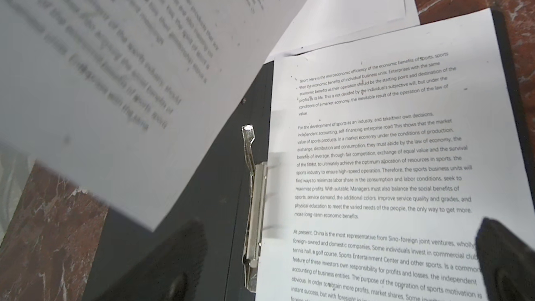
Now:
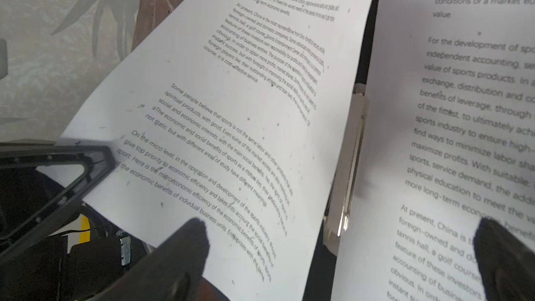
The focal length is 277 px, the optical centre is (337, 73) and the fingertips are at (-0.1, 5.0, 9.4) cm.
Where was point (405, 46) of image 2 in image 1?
[287, 133]
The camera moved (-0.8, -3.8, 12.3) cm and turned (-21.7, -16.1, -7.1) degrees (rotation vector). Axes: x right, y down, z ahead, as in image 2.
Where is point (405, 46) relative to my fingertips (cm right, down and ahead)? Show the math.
Same point in image 1: (287, 133)
Lens distortion: small
With the camera's turn undone = (287, 133) rotated by (21.7, 16.1, 7.1) degrees = (366, 25)
Disparity in x = 366 - 405 = -39 px
Pixels from centre = 366 - 337 = 29 px
Depth = (focal length * move right - pixels from centre * move ahead) / disparity = (277 * (-0.8) - 29 * 12.3) / (-39) = (-221.6 - 356.7) / (-39) = -578.3 / (-39) = 14.8 cm
Right of the camera = (x - centre x) * depth / focal length = (405 - 337) * 14.8 / 277 = 3.6 cm
Down from the camera = (y - centre y) * depth / focal length = (46 - 73) * 14.8 / 277 = -1.4 cm
Offset = (right, down, depth) - fingertips = (3.6, -1.4, 14.8) - (-0.1, 5.0, 9.4) = (3.7, -6.4, 5.4) cm
Would the fingertips close on that exact spot? no
